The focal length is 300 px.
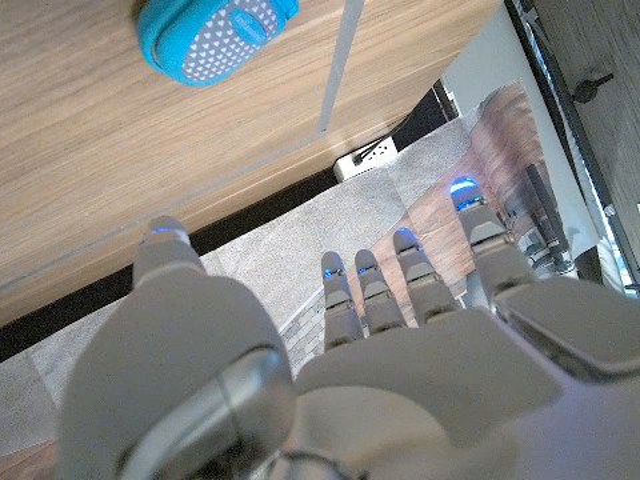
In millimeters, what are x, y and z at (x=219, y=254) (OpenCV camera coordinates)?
(-227, 30, 655)

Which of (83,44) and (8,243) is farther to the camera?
(8,243)

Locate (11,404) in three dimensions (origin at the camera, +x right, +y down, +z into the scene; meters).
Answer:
(-0.665, 0.326, 0.600)

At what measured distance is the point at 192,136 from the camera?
0.979ft

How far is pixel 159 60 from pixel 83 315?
2.277 ft

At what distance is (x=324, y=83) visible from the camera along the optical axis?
1.085 feet

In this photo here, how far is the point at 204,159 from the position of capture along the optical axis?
0.361 m

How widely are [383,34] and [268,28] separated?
0.174 metres

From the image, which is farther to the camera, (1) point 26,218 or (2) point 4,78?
(1) point 26,218

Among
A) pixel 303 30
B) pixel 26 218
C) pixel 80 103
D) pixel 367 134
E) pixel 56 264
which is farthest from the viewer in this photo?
pixel 367 134

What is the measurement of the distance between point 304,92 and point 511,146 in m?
0.618

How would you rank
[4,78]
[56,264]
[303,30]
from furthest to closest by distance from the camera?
[56,264] → [303,30] → [4,78]

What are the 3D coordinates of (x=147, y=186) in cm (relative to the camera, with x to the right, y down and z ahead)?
(-20.7, -5.9, 35.0)

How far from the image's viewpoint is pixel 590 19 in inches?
51.06

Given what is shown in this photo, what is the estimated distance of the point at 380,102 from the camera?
0.477 meters

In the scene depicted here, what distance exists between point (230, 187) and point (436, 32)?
1.158ft

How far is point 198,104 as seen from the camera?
257mm

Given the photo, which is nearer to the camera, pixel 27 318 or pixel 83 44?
pixel 83 44

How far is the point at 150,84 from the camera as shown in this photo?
0.211 meters

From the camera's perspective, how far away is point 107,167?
0.278 m

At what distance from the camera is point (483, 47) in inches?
61.48

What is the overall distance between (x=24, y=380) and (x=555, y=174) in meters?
2.049

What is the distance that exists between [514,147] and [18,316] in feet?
3.890
